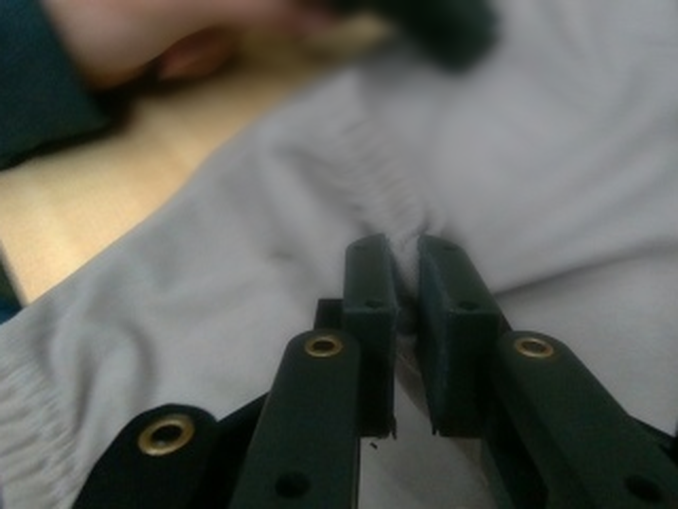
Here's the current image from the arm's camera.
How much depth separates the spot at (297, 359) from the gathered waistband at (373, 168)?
9.2 centimeters farther.
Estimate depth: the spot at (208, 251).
About 17.0 centimeters.
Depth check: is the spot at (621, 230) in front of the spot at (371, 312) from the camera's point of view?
No.
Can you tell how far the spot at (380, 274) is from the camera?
9.2 centimeters, roughly.
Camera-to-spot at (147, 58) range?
Approximately 20.7 centimeters.
